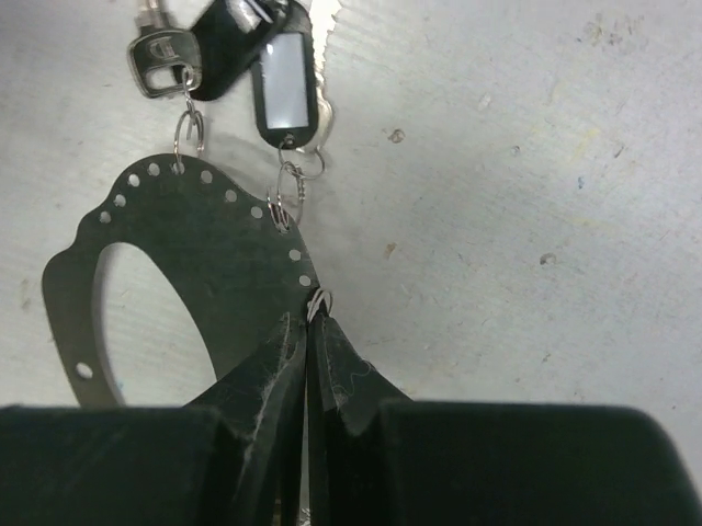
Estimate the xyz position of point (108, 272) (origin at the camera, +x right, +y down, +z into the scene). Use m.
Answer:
(-0.095, 0.004, 0.180)

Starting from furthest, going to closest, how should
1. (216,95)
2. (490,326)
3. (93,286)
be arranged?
(490,326) > (93,286) > (216,95)

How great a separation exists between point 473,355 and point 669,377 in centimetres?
9.0

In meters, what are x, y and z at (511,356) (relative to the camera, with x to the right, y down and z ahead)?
(0.068, 0.040, 0.208)

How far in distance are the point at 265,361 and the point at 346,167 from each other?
95 mm

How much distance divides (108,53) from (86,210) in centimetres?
5.7

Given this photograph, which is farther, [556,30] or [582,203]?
[582,203]

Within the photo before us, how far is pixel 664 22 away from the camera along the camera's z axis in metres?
0.166

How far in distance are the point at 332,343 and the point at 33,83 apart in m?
0.139

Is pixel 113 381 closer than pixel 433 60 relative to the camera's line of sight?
No

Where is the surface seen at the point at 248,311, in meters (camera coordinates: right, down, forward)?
(-0.040, 0.019, 0.184)

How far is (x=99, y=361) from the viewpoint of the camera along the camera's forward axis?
0.193m

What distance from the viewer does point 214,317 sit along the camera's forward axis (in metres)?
0.187

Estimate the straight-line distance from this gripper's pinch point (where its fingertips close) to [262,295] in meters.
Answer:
0.037

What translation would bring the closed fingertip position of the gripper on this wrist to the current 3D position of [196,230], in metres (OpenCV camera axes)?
(-0.042, -0.030, 0.023)

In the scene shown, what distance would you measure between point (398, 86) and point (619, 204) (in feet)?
0.315

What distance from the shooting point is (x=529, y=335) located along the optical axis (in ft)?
0.673

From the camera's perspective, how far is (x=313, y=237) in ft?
0.597

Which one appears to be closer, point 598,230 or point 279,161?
point 279,161

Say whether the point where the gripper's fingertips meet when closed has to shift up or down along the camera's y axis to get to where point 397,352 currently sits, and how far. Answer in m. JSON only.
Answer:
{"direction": "down", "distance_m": 0.020}

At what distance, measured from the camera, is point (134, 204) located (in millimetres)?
169

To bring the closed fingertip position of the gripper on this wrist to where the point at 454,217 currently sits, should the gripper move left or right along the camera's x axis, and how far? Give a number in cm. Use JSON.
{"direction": "right", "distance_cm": 5.3}

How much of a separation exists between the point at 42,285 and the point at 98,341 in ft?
0.103

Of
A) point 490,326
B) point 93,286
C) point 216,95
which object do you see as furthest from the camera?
point 490,326

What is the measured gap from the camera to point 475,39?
0.162 m

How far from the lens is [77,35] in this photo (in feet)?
0.493

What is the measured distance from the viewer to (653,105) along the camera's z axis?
6.91 inches
